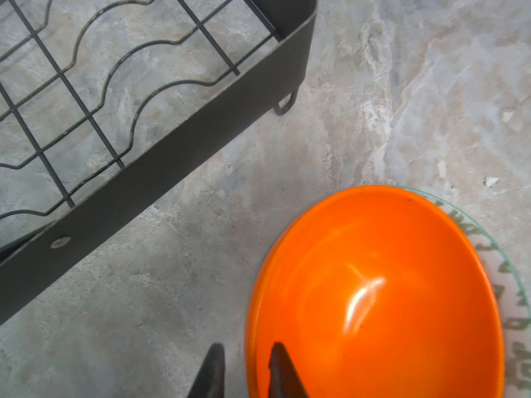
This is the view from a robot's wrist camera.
pointing line of jaws within 0.04m of the orange bowl at column 374, row 297
[a] No
[b] Yes

a

Distance, please: fingertips to the dish rack at column 110, row 76.
[a] 0.404m
[b] 0.834m
[c] 0.196m
[d] 0.095m

c

How much farther forward along the gripper's axis is the orange bowl at column 374, row 297 than the fingertips?
[a] 0.015m
[b] 0.033m

b

